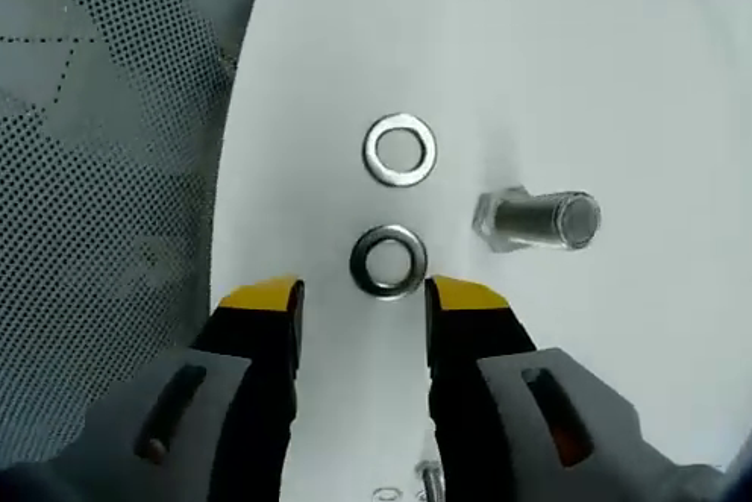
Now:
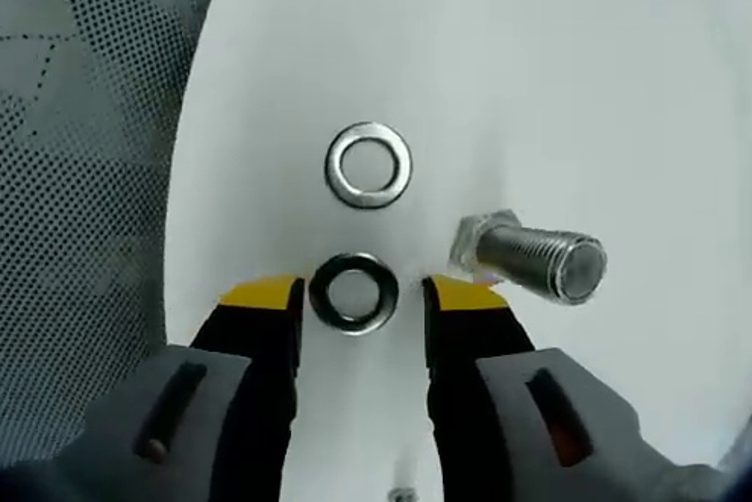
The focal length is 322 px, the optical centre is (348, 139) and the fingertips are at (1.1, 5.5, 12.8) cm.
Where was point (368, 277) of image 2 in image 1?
[401, 246]
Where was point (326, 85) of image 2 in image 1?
[360, 83]
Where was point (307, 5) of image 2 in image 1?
[340, 13]
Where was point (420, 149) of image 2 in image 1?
[444, 136]
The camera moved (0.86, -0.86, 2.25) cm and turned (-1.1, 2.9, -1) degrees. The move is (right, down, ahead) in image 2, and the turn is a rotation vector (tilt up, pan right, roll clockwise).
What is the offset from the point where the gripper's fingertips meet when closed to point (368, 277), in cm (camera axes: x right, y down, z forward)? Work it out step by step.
Same point in image 1: (401, 246)
Lens distortion: small
Corrected for the turn = (401, 246) rotated by (1.1, -2.9, 1) degrees = (382, 239)
Shift in y = 239 - 277 = -38 px
Pixels from centre = 239 - 139 = 100 px
Depth = (focal length * move down - pixels from centre * move ahead) / shift = (322 * (-0.86) - 100 * 2.25) / (-38) = (-276.92 - 225) / (-38) = -501.92 / (-38) = 13.2 cm
Right of the camera ≈ 0.9 cm
Down from the camera ≈ 6.0 cm
Offset = (right, down, depth) - fingertips = (0.9, 6.0, 13.2) - (1.1, 5.5, 12.8) = (-0.2, 0.5, 0.4) cm
Between the fingers? yes
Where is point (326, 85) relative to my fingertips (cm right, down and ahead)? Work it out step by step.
Same point in image 1: (360, 83)
Lens distortion: small
Corrected for the turn = (360, 83) rotated by (1.1, -2.9, 1) degrees = (345, 77)
Shift in x = 345 - 326 = 19 px
Pixels from centre = 345 - 348 = -3 px
Depth = (focal length * move right - pixels from centre * move ahead) / shift = (322 * 0.86 - (-3) * 2.25) / 19 = (276.92 - (-6.75)) / 19 = 283.67 / 19 = 14.9 cm
Right of the camera = (x - centre x) * depth / focal length = (326 - 348) * 14.9 / 322 = -1.0 cm
Down from the camera = (y - centre y) * depth / focal length = (85 - 139) * 14.9 / 322 = -2.5 cm
Offset = (right, down, depth) - fingertips = (-1.0, -2.5, 14.9) - (1.1, 5.5, 12.8) = (-2.1, -8.0, 2.1) cm
Between the fingers? no
